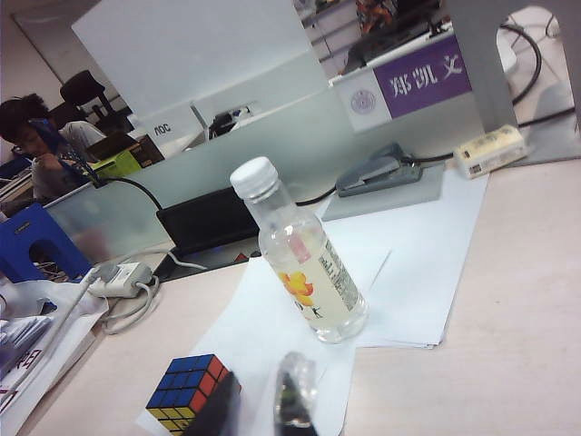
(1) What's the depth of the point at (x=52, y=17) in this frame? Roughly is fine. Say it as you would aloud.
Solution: Four thousand two hundred eighty-two millimetres.
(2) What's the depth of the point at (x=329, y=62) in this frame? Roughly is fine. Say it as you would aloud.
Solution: Three thousand eight hundred sixty millimetres.
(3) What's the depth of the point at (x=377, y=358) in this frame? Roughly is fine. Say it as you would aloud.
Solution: Three hundred eighty-nine millimetres.
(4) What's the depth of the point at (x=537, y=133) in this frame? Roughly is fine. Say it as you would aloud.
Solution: Five hundred fifty-six millimetres.
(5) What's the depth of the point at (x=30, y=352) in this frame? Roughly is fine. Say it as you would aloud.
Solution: Six hundred eighty-five millimetres.
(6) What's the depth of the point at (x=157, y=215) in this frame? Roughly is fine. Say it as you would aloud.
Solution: Eight hundred seven millimetres.
